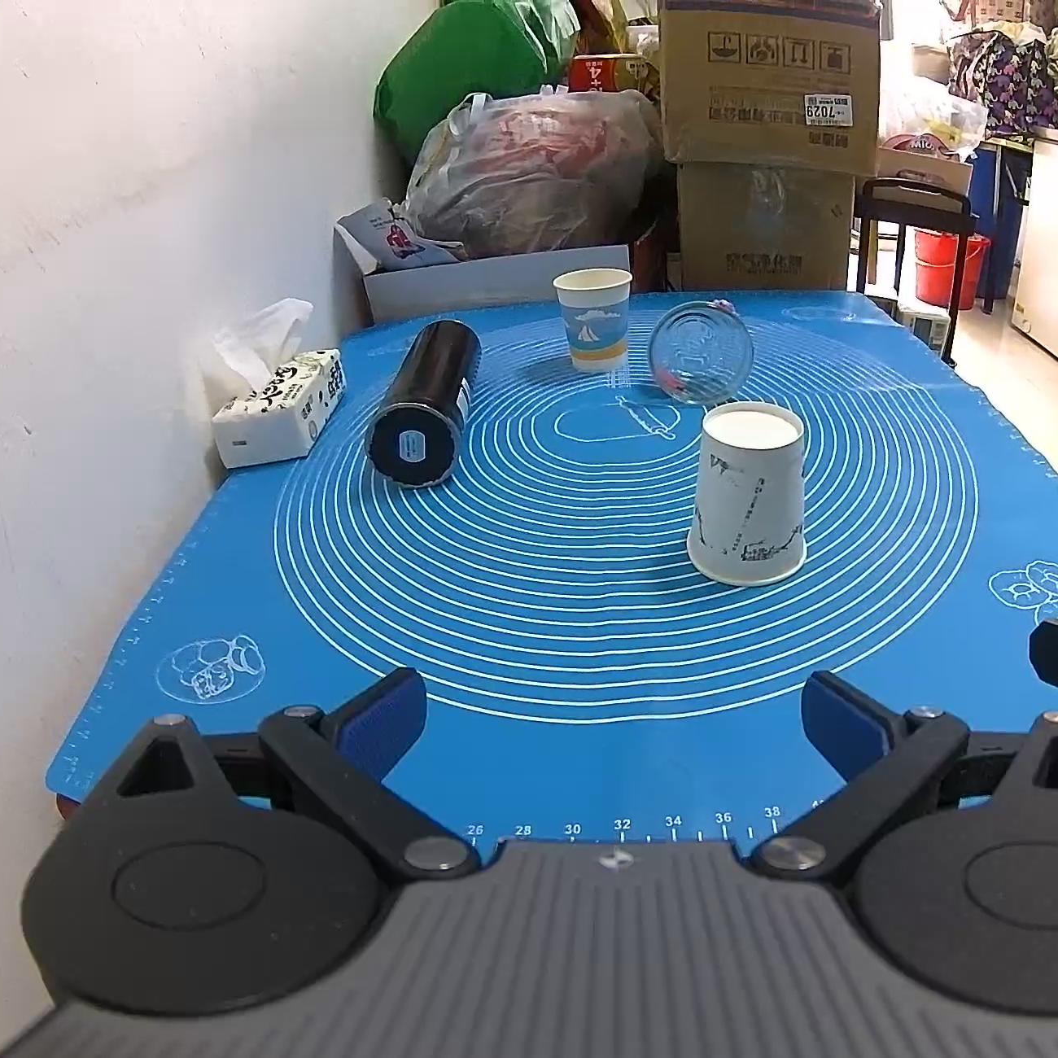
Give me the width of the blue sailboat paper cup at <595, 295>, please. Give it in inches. 2.3 in.
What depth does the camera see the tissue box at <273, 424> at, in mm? 444 mm.
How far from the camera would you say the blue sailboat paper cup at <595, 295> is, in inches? 19.6 in.
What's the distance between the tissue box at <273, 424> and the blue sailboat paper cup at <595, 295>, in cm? 29.7 cm.
